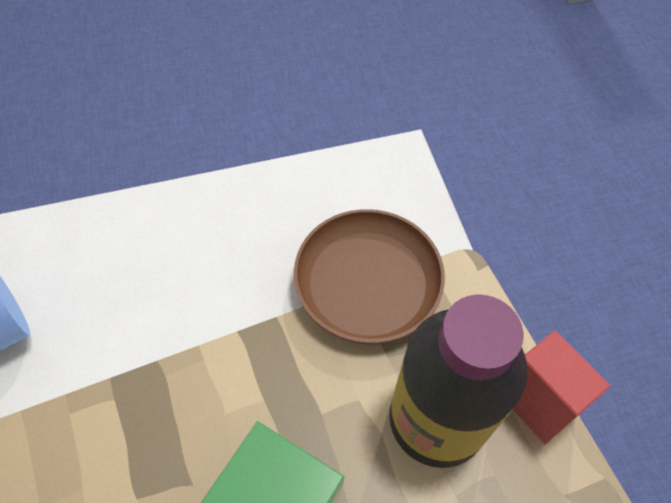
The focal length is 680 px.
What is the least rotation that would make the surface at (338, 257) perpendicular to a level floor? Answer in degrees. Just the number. 90
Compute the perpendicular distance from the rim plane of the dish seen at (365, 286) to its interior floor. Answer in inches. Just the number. 0.5
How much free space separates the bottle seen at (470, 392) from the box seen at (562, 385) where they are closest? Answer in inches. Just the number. 0.4
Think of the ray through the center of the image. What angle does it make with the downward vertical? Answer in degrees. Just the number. 30
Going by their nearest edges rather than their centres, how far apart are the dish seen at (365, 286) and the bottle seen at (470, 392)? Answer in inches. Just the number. 0.7
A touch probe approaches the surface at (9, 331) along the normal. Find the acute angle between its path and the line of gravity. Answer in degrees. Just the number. 81
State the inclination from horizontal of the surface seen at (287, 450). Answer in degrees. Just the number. 0
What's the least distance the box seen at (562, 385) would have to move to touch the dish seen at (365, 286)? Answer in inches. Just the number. 2.0
